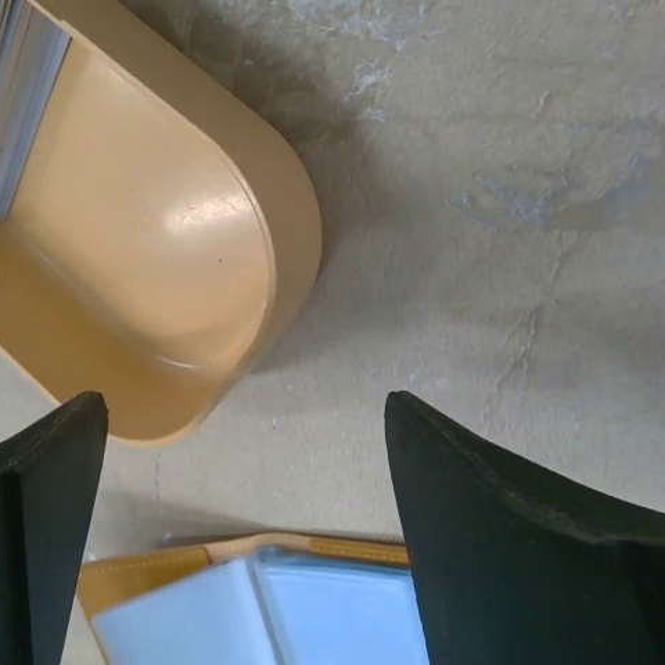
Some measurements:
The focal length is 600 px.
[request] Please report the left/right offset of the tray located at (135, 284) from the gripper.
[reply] 3.9 cm left.
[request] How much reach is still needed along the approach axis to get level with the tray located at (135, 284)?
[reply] 6.7 cm more.
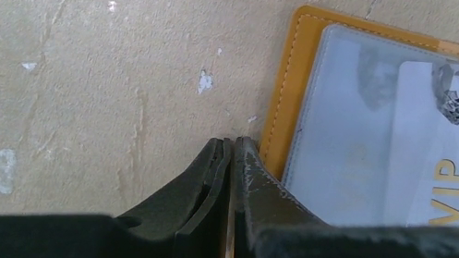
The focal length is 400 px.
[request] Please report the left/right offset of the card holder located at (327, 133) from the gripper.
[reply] 3.5 cm right.
